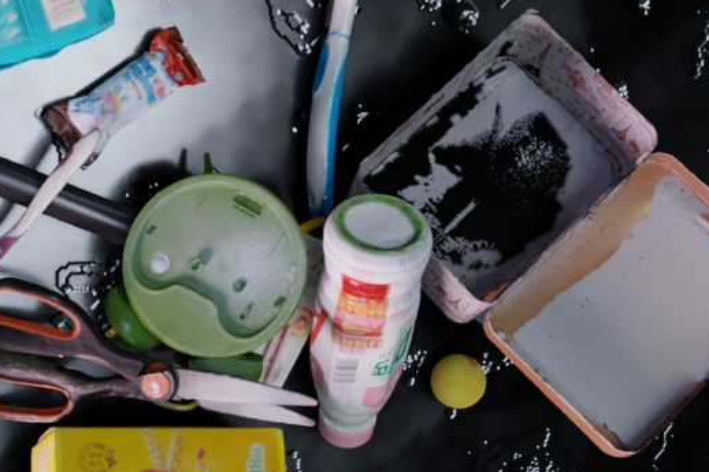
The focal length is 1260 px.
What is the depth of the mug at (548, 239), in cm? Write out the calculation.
Edge pixels: (610, 160), (463, 321)
Actual span ≈ 15.9 cm
Span in pixels = √((610 - 463)² + (321 - 160)²) = 218 px
Depth = focal length × actual span / span in pixels = 1260 × 15.9 / 218 = 91.9 cm
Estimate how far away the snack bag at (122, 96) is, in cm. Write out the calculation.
Edge pixels: (56, 141), (187, 49)
Actual span ≈ 10.2 cm
Span in pixels = √((187 - 56)² + (141 - 49)²) = 160 px
Depth = focal length × actual span / span in pixels = 1260 × 10.2 / 160 = 80.3 cm
